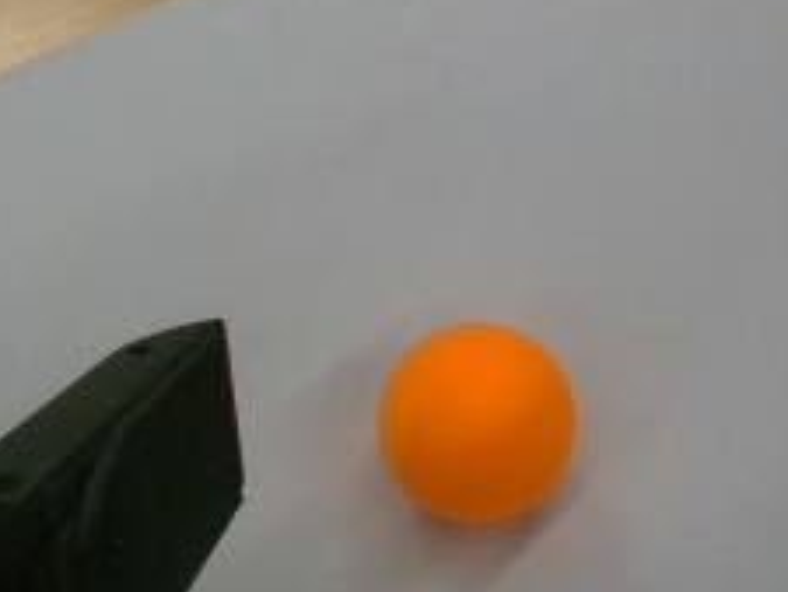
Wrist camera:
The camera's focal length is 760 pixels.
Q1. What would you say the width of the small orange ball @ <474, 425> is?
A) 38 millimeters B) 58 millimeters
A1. A)

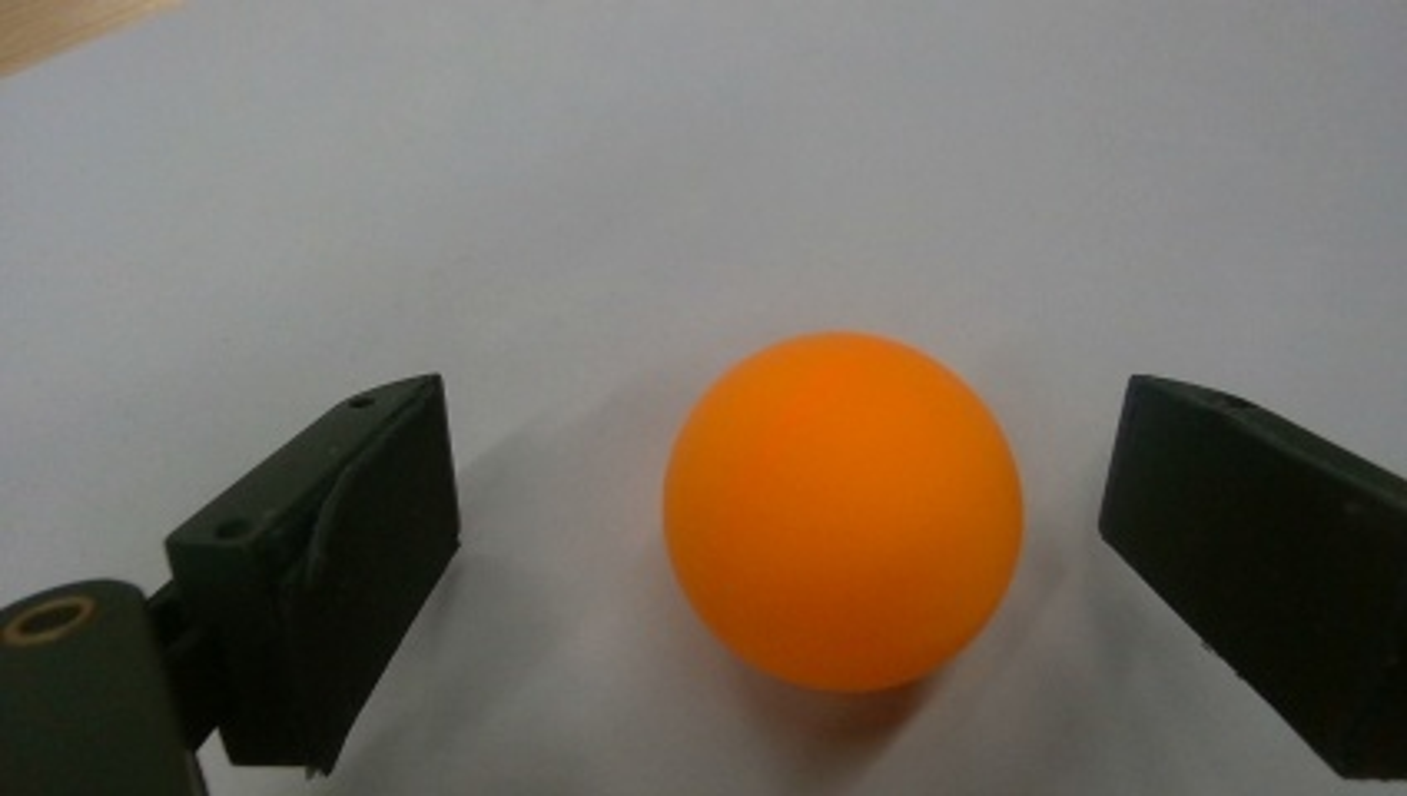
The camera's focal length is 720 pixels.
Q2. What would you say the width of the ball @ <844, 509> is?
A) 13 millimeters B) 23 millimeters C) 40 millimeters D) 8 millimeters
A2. C)

